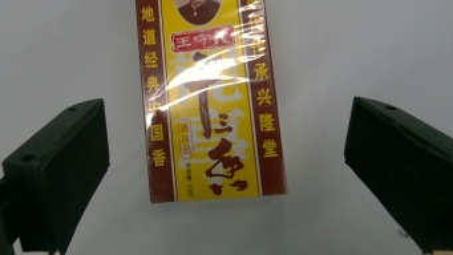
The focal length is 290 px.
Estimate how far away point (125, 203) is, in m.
0.15
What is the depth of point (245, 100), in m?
0.12
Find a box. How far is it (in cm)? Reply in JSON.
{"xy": [214, 145], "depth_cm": 12.4}
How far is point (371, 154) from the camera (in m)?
0.09
